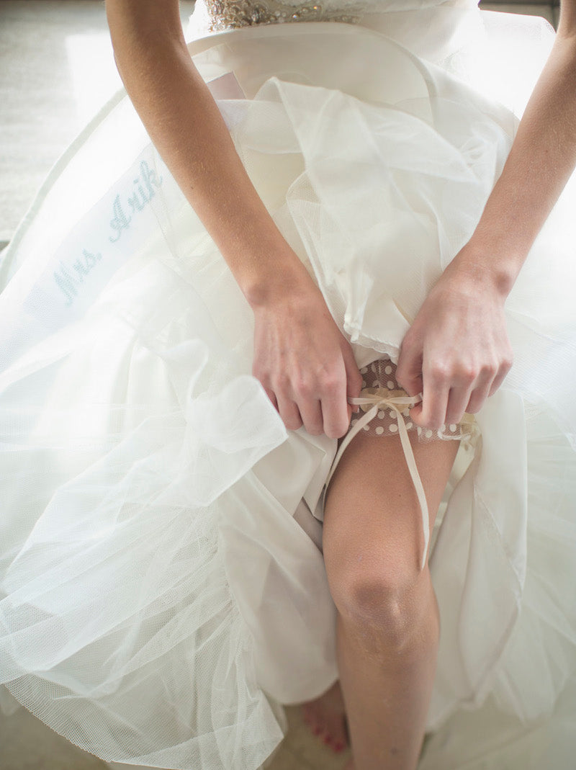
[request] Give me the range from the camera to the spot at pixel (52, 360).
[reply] Somewhere near 74.1 cm.
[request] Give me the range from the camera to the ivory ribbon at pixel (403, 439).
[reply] Somewhere near 68.7 cm.
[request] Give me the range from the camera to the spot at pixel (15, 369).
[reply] Somewhere near 72.8 cm.
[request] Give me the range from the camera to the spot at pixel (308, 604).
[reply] Somewhere near 78.5 cm.
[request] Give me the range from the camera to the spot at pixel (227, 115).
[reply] Somewhere near 73.8 cm.
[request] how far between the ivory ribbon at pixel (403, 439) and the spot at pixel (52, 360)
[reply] It comes to 30.3 cm.
